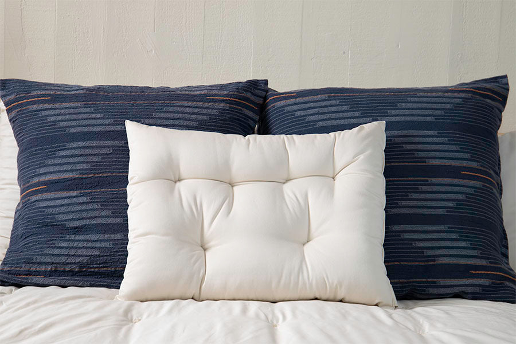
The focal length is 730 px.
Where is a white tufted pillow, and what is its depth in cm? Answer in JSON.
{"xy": [255, 217], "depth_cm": 156.3}
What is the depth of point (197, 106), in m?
1.788
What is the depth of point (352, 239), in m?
1.550
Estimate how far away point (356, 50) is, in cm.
227.4
